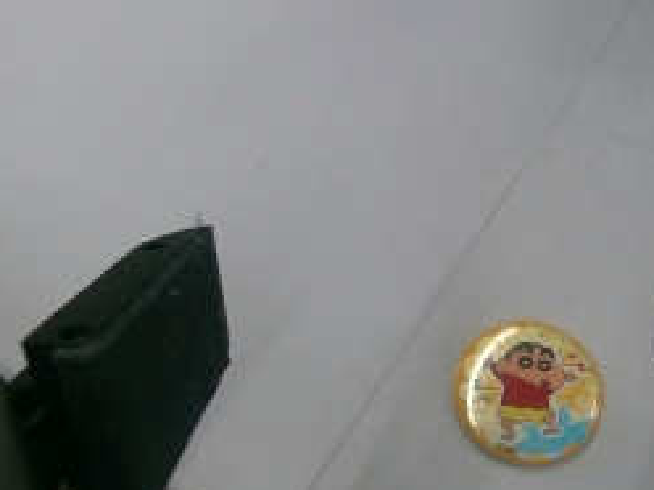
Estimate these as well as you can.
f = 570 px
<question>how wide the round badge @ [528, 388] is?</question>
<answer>0.043 metres</answer>
